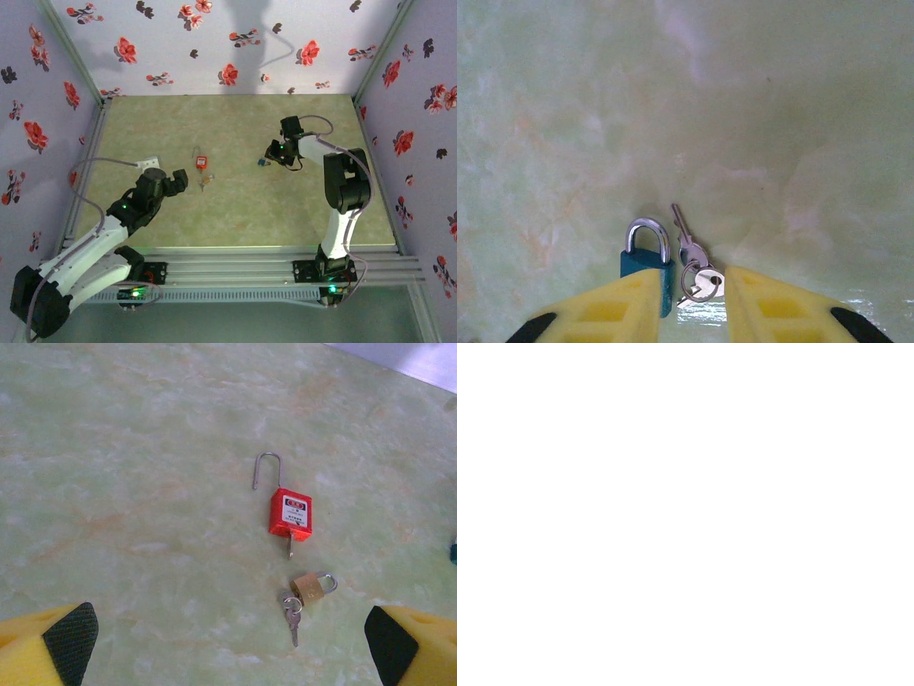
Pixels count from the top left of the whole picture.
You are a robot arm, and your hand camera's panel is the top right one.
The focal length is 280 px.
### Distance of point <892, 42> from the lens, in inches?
Around 3.0 in.

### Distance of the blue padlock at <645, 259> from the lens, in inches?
Around 4.7 in.

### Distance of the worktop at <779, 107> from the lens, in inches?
Around 3.6 in.

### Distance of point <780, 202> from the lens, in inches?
Around 3.8 in.

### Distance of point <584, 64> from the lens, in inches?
Around 4.8 in.

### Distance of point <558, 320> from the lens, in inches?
Around 2.4 in.

